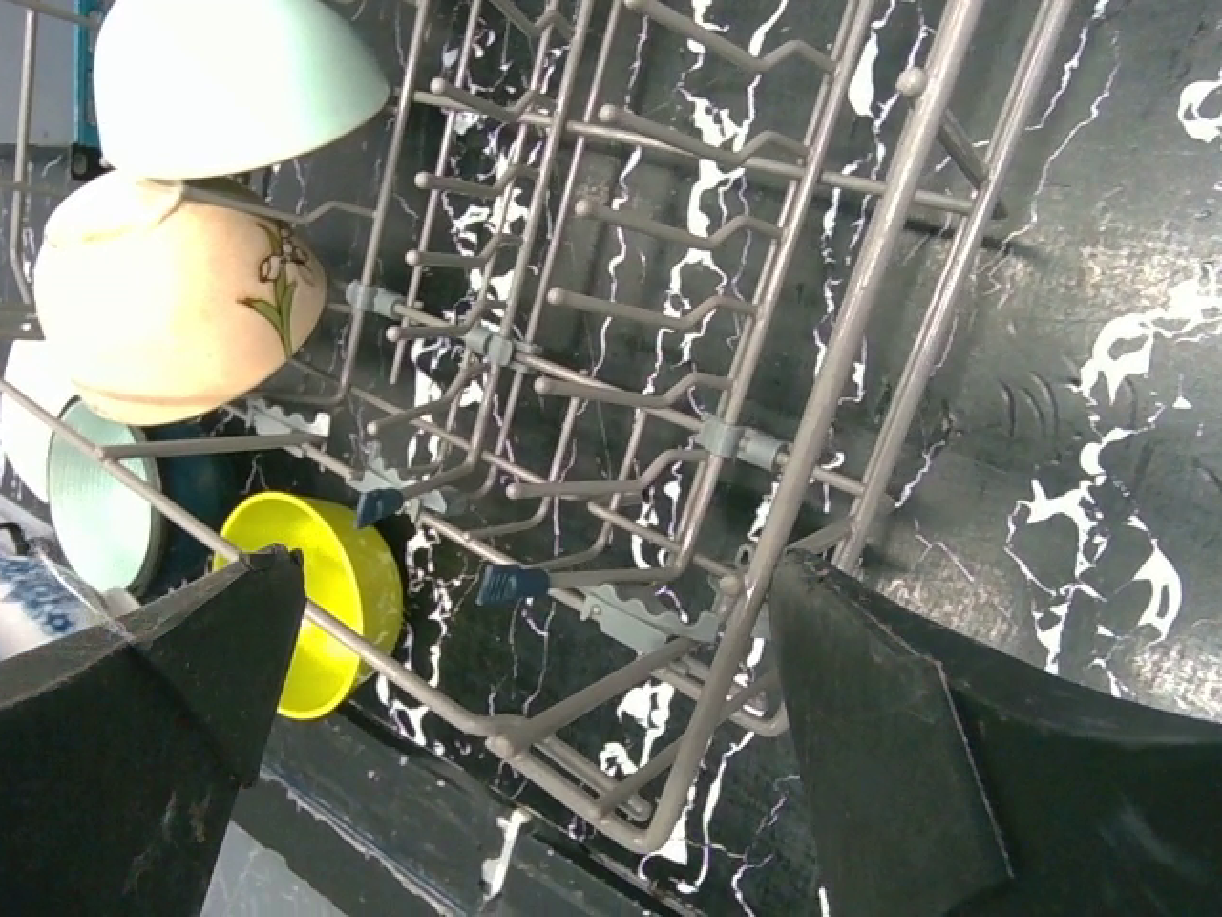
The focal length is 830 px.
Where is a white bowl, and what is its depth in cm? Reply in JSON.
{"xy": [235, 81], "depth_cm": 30.4}
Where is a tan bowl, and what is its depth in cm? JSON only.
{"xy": [180, 281], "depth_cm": 31.3}
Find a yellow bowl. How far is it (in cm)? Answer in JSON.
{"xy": [348, 568], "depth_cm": 39.2}
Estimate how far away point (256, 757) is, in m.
0.126
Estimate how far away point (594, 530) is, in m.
0.367
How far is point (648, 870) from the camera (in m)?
0.369
